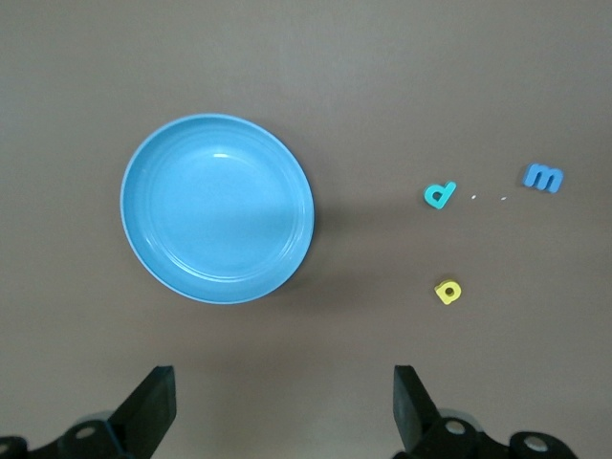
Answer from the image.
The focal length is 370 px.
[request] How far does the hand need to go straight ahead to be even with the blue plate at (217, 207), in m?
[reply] Approximately 0.236 m.
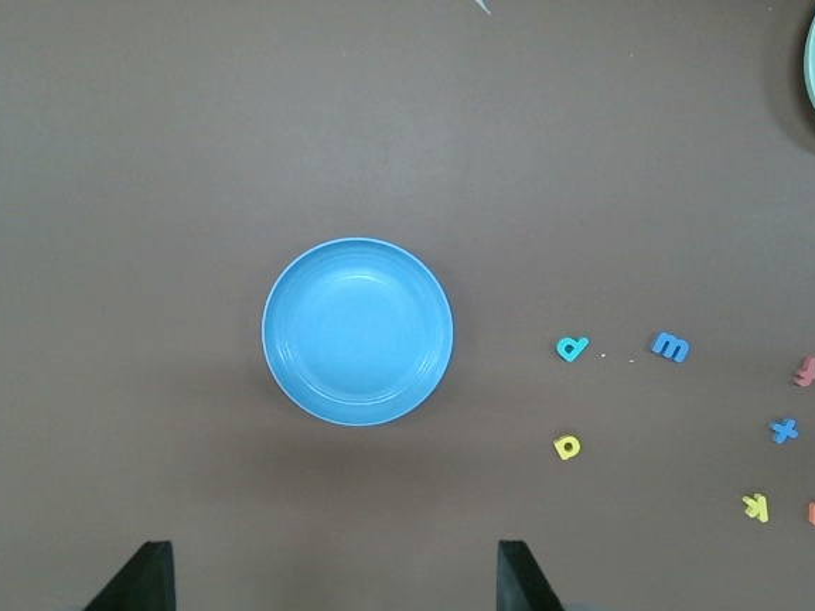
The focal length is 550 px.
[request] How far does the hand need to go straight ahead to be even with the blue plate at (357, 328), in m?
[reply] Approximately 0.426 m.
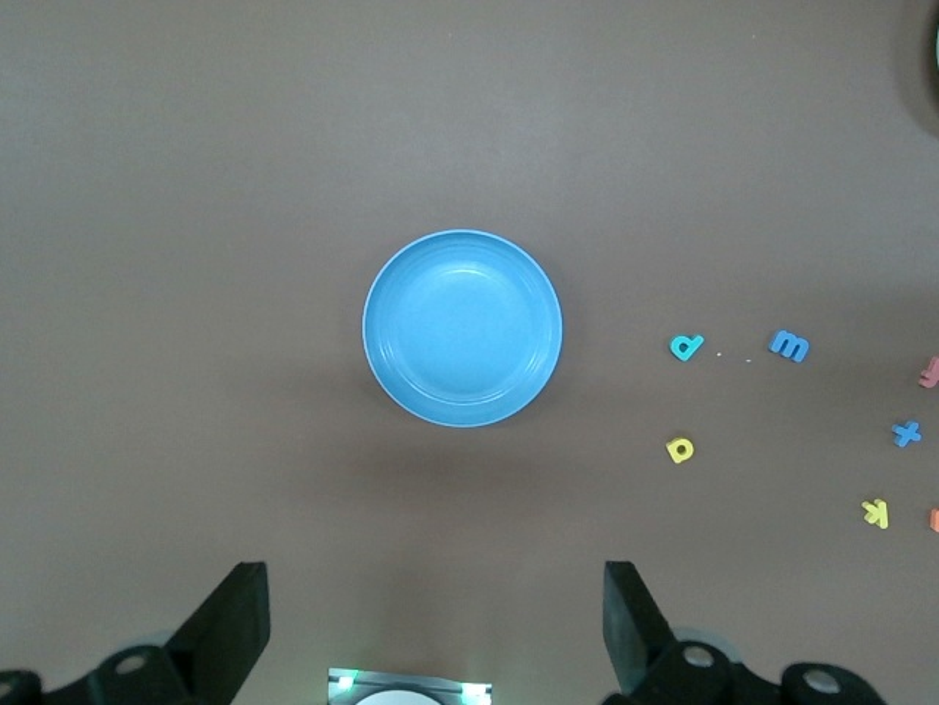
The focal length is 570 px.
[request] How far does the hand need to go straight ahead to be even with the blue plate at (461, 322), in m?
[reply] Approximately 0.422 m.
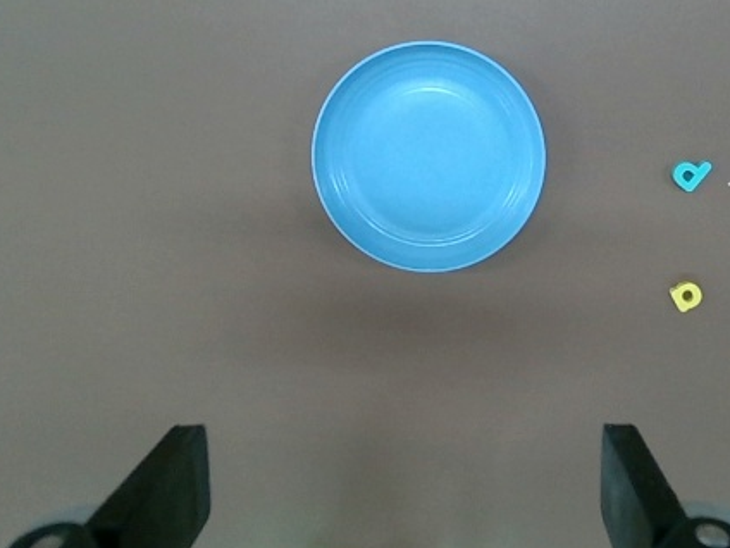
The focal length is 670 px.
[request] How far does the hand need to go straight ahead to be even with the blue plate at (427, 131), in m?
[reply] Approximately 0.422 m.
